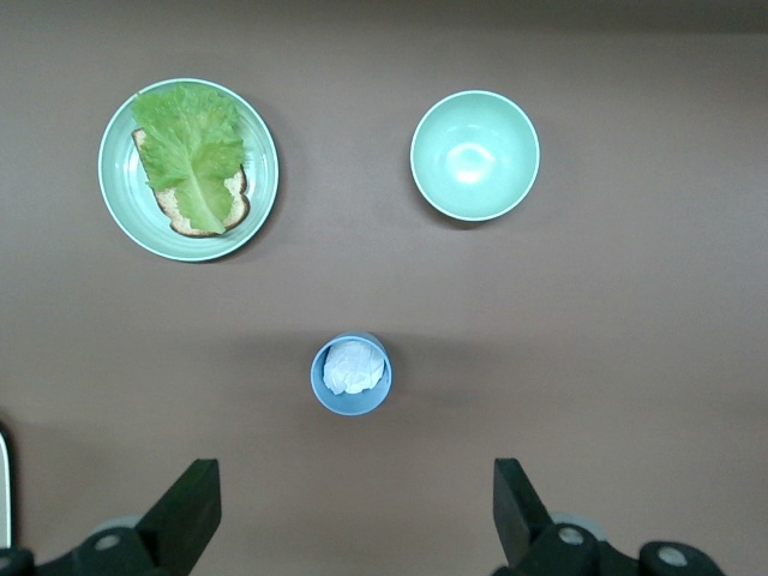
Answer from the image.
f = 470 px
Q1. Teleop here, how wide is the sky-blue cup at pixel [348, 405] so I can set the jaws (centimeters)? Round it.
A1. 9

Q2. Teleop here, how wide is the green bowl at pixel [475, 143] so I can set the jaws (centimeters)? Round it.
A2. 14

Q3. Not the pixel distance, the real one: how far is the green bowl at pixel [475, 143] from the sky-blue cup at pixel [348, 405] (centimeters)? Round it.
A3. 32

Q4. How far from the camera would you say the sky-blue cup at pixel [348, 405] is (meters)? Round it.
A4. 0.48

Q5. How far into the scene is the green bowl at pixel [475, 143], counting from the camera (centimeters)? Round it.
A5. 53

